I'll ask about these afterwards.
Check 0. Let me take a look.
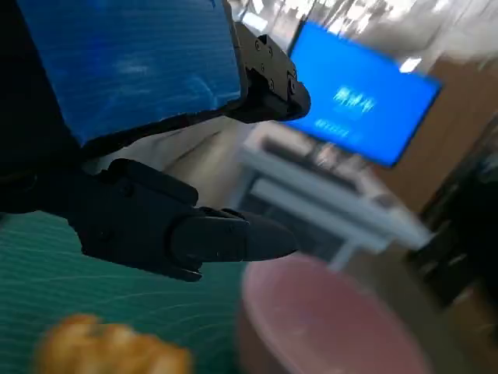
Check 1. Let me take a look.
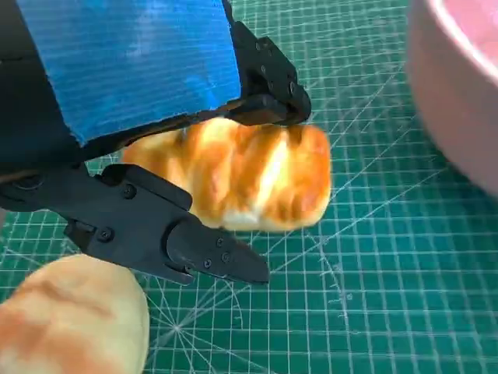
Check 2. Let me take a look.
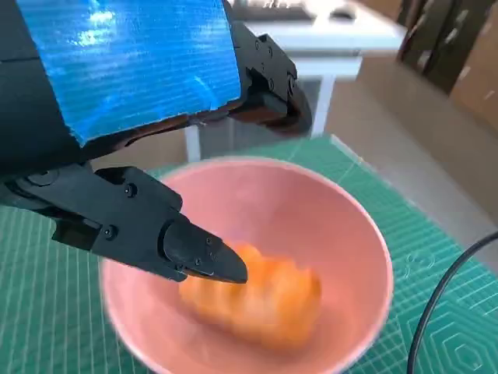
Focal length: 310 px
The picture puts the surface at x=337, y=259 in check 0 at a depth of 1.40 m.
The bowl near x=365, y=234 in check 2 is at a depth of 0.24 m.
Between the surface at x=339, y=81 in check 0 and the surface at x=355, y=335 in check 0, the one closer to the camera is the surface at x=355, y=335 in check 0.
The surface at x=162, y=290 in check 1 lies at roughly 0.17 m from the camera.
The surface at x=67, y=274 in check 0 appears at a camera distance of 0.31 m.
